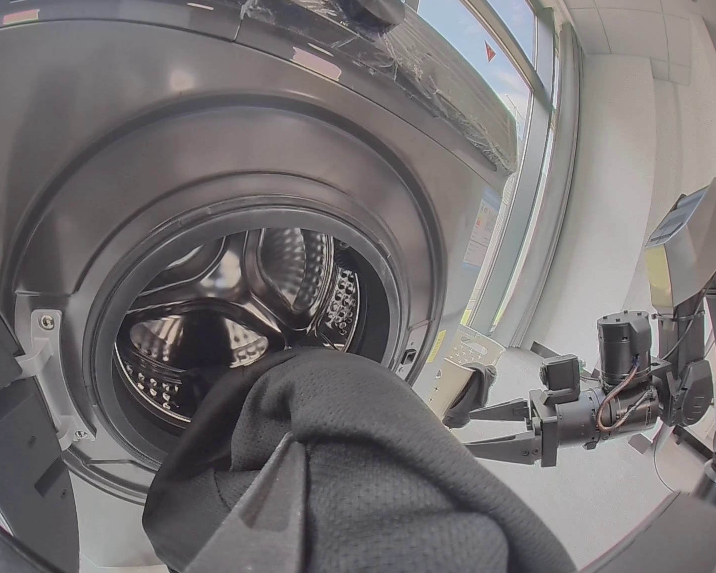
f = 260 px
the spot at pixel (148, 184) depth (from camera): 119 mm.
nearer the camera, the spot at pixel (413, 170) or the spot at pixel (329, 107): The spot at pixel (329, 107).
camera range gap the spot at pixel (237, 285) over the spot at pixel (440, 128): 231 mm.
the spot at pixel (322, 155) depth from viewpoint: 181 mm.
the spot at pixel (228, 127) camera depth: 134 mm.
d(the spot at pixel (413, 170), the spot at pixel (322, 155)): 93 mm.
